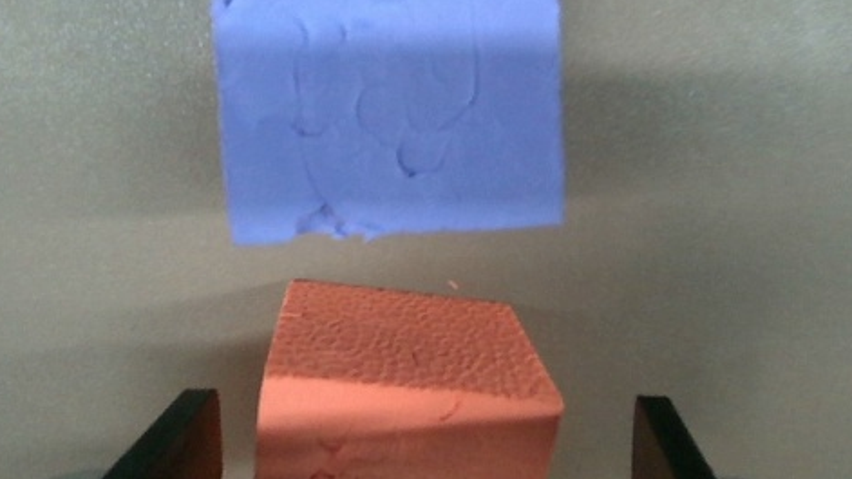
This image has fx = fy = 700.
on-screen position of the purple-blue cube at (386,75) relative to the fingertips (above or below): above
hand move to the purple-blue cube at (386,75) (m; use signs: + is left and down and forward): 0.00, -0.08, -0.03
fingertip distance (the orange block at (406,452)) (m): 0.03
